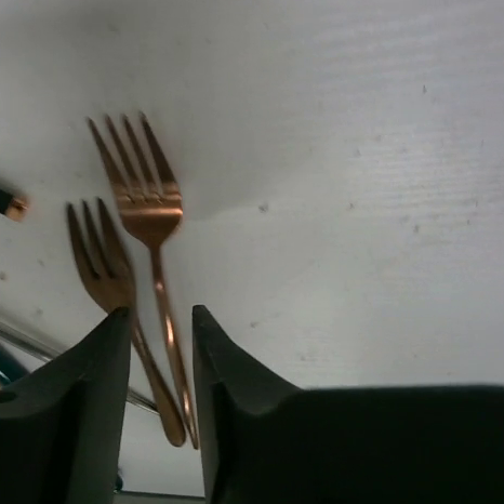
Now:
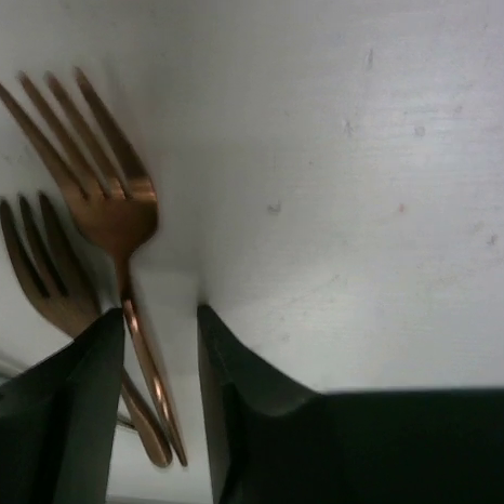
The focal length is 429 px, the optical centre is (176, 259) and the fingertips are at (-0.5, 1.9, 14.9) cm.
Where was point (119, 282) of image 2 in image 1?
[152, 267]
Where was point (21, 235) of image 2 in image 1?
[82, 231]
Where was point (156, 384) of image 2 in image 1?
[176, 364]
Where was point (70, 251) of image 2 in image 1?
[117, 242]
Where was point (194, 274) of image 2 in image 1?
[207, 259]
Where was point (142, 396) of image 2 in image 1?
[163, 376]
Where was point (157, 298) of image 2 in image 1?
[179, 280]
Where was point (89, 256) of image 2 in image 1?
[130, 246]
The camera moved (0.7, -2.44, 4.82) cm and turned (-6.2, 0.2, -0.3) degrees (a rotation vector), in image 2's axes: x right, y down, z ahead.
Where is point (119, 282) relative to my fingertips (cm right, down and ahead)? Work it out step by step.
Match in image 1: (152, 267)
Lens distortion: small
With the camera's turn undone = (152, 267) rotated by (6.2, -0.2, 0.3) degrees = (150, 220)
Parallax in y = 220 - 282 = -62 px
Pixels from centre = 220 - 259 = -39 px
Depth = (focal length × move down - pixels from centre × move ahead) / parallax = (429 × (-2.44) - (-39) × 4.82) / (-62) = (-1046.76 - (-187.98)) / (-62) = -858.78 / (-62) = 13.9 cm
Right of the camera = (x - centre x) × depth / focal length = (119 - 176) × 13.9 / 429 = -1.8 cm
Down from the camera = (y - centre y) × depth / focal length = (282 - 259) × 13.9 / 429 = 0.7 cm
From the fingertips = (right, down, depth) - fingertips = (-1.8, 0.7, 13.9) - (-0.5, 1.9, 14.9) = (-1.3, -1.2, -1.0) cm
Would closing now pinch that exact spot? maybe
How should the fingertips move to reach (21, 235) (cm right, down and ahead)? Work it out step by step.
Match in image 1: (82, 231)
Lens distortion: small
With the camera's turn undone = (82, 231) rotated by (6.2, -0.2, 0.3) degrees = (79, 183)
Parallax in x = 79 - 21 = 58 px
Pixels from centre = 79 - 176 = -97 px
Depth = (focal length × move right - pixels from centre × move ahead) / parallax = (429 × 0.7 - (-97) × 4.82) / 58 = (300.3 - (-467.54)) / 58 = 767.84 / 58 = 13.2 cm
Right of the camera = (x - centre x) × depth / focal length = (21 - 176) × 13.2 / 429 = -4.8 cm
Down from the camera = (y - centre y) × depth / focal length = (235 - 259) × 13.2 / 429 = -0.7 cm
From the fingertips = (right, down, depth) - fingertips = (-4.8, -0.7, 13.2) - (-0.5, 1.9, 14.9) = (-4.3, -2.6, -1.7) cm
Would closing now pinch that exact spot? no
